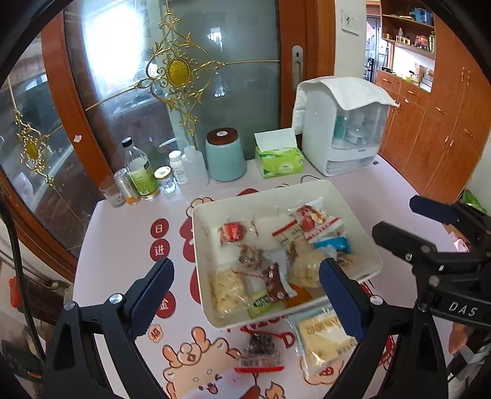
In reality, the teal canister is 9.9 centimeters wide.
The object referred to as the teal canister is roughly 15.6 centimeters long.
The white tray appears at a camera distance of 42.8 centimeters.
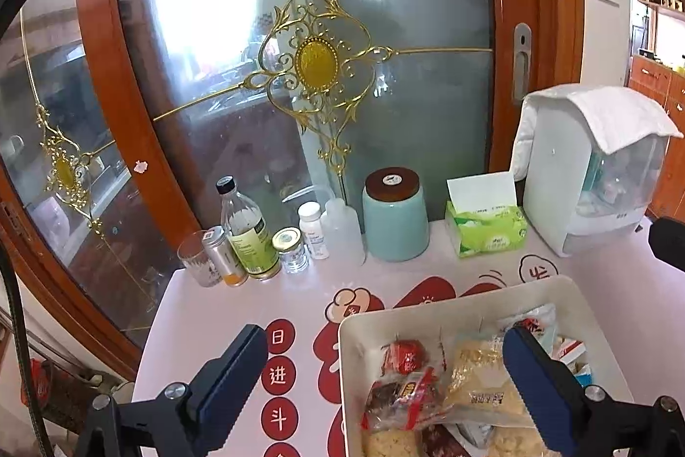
The white tray appears at a camera distance of 37.5 centimeters.
